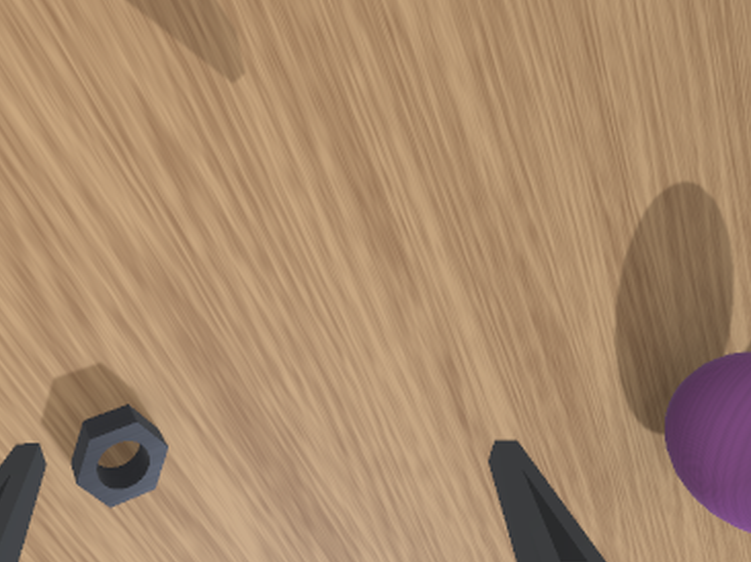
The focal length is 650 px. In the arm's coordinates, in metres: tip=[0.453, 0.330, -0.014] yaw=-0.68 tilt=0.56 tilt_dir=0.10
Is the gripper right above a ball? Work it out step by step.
Ball: at (749, 442)
Going straight down, the gripper lands at: (201, 369)
Offset right in the image ≈ 0.176 m
Offset up in the image ≈ -0.041 m
Image right, in the arm's axes = (cos(yaw), sin(yaw)) = (cos(-0.68), sin(-0.68)) = (0.778, -0.629)
Image up, in the arm's axes = (-sin(yaw), cos(yaw)) = (0.629, 0.778)
Move = offset right × image right + offset up × image up = 0.176 × (0.778, -0.629) + (-0.041) × (0.629, 0.778) = (0.111, -0.143) m
New position = tip + move = (0.453, 0.330) + (0.111, -0.143) = (0.564, 0.187) m
Distance to move = √(0.111² + (-0.143)²) = 0.181 m
Lined up (within 0.02 m)? 0.181 ≥ 0.02, so no
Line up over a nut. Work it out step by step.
Nut: at (124, 474)
Going straight down, the gripper lands at: (201, 369)
Offset right in the image ≈ -0.022 m
Offset up in the image ≈ -0.022 m
Image right, in the arm's axes = (cos(yaw), sin(yaw)) = (cos(-0.68), sin(-0.68)) = (0.778, -0.629)
Image up, in the arm's axes = (-sin(yaw), cos(yaw)) = (0.629, 0.778)
Move = offset right × image right + offset up × image up = -0.022 × (0.778, -0.629) + (-0.022) × (0.629, 0.778) = (-0.031, -0.003) m
New position = tip + move = (0.453, 0.330) + (-0.031, -0.003) = (0.422, 0.327) m
Distance to move = √((-0.031)² + (-0.003)²) = 0.031 m
Lined up to begin with (within 0.02 m)? 0.031 ≥ 0.02, so no
